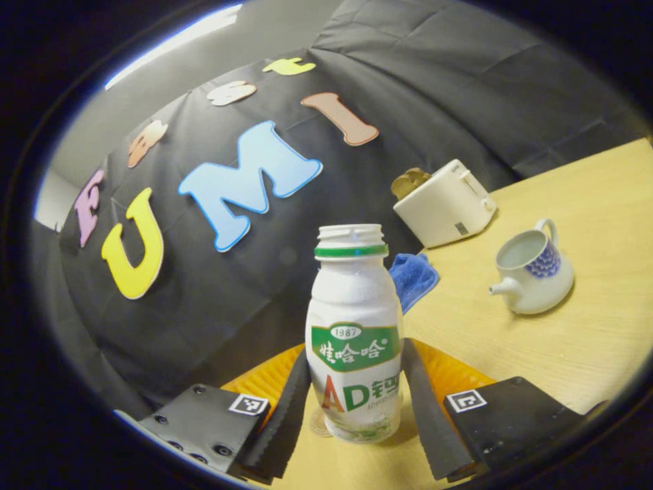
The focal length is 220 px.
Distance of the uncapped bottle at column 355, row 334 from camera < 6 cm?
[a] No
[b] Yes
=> [a] No
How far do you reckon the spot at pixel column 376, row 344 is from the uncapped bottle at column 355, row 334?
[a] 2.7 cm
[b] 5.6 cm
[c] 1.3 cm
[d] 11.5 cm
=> [c] 1.3 cm
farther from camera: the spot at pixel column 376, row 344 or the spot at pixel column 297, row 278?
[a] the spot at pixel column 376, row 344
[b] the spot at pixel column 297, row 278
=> [b] the spot at pixel column 297, row 278
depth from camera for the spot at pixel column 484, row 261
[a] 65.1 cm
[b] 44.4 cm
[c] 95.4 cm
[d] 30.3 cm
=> [d] 30.3 cm
